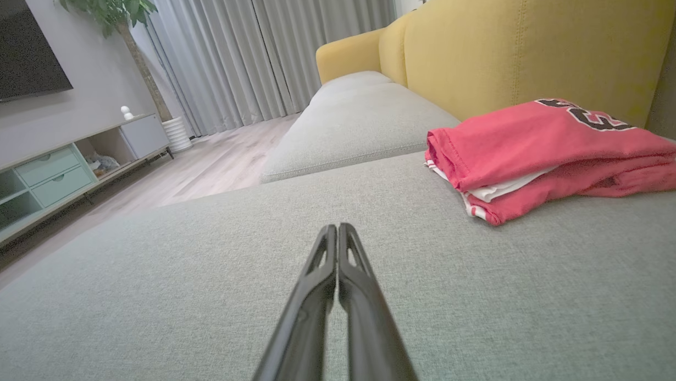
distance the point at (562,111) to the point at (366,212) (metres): 0.24
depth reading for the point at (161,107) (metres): 3.06
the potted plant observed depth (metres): 2.54
